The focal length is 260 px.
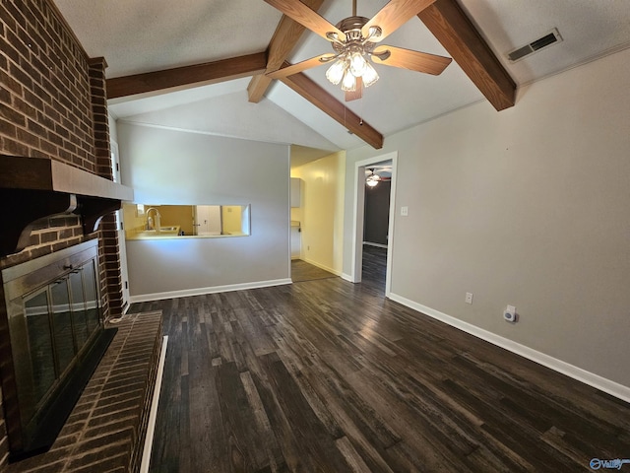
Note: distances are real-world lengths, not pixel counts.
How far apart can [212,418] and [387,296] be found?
2.93 meters

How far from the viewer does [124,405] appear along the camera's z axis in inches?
50.8

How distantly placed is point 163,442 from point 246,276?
114 inches

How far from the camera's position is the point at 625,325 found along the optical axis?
1.87 meters

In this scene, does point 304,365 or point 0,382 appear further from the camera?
point 304,365

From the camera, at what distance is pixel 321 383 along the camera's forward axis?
1989mm

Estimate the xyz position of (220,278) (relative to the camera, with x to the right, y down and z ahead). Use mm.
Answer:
(-1514, 667, 4125)

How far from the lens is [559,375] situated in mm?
2137

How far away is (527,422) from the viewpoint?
1.66m

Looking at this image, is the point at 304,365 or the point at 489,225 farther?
the point at 489,225

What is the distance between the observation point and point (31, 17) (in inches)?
49.3

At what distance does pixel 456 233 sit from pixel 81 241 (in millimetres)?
3432

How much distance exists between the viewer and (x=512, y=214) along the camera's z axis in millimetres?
2471

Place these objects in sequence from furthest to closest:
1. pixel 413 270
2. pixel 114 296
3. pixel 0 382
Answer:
pixel 413 270
pixel 114 296
pixel 0 382

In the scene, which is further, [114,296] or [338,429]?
[114,296]

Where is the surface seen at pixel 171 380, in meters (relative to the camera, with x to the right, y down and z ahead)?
(-1.11, 1.12, 2.00)

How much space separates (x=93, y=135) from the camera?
207cm

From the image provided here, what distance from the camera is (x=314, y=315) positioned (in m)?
3.24

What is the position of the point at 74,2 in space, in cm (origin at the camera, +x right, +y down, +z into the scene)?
(-136, -132, 146)

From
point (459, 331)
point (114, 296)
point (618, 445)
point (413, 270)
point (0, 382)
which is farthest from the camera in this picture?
point (413, 270)

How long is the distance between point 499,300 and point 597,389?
872 millimetres

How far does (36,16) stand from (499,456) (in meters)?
3.34

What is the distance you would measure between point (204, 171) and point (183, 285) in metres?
1.72
